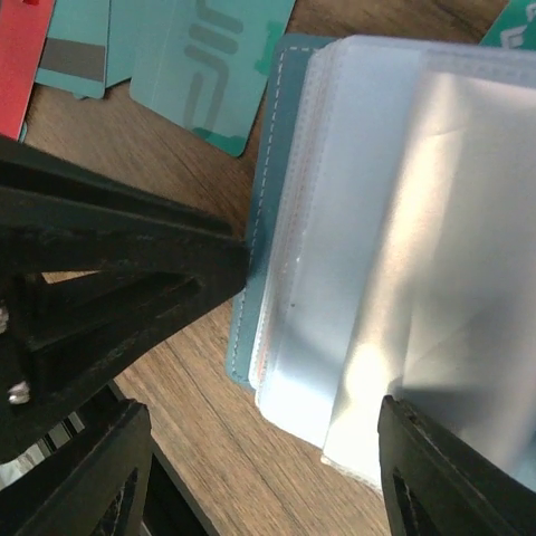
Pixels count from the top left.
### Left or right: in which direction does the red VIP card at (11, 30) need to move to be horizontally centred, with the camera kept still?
Right.

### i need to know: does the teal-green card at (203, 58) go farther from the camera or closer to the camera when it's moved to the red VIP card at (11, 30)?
Farther.

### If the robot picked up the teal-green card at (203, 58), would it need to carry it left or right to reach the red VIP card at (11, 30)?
Left.

